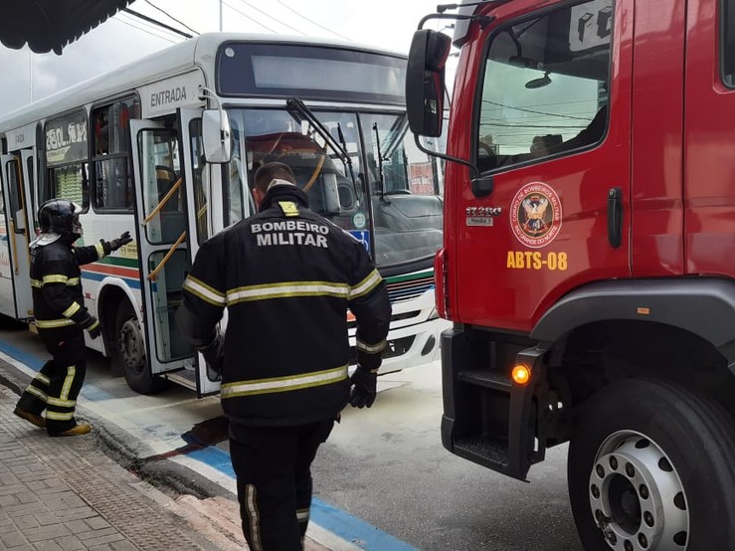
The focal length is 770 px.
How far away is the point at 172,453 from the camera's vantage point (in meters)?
5.57

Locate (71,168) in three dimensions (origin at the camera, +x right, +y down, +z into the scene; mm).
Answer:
(-3069, -1109, 8168)

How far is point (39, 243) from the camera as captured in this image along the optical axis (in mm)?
5904

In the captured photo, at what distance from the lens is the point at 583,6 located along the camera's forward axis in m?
3.20

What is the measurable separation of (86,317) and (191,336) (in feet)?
10.4

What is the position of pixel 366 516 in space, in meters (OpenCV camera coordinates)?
(0.00, 1.34, 4.32)

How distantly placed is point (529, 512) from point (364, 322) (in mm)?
1747

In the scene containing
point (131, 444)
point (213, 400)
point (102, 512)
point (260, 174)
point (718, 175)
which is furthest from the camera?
point (213, 400)

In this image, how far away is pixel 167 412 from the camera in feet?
22.0

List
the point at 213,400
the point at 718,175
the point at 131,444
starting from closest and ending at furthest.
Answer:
the point at 718,175 → the point at 131,444 → the point at 213,400

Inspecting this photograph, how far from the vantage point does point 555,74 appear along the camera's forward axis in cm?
335

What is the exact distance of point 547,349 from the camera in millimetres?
3270

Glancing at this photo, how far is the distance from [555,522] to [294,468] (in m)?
1.69

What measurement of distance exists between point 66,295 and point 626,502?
14.0 ft

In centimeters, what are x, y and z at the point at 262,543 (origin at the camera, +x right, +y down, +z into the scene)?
(-41, 104, 301)

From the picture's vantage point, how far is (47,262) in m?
5.71

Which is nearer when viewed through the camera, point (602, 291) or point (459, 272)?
point (602, 291)

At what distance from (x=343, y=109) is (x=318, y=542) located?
3546 mm

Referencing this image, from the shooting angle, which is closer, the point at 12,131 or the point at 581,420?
the point at 581,420

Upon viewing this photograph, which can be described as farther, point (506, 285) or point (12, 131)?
point (12, 131)

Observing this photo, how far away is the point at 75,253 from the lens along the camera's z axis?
5940mm

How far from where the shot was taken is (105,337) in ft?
25.5

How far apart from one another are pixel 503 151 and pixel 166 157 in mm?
3941
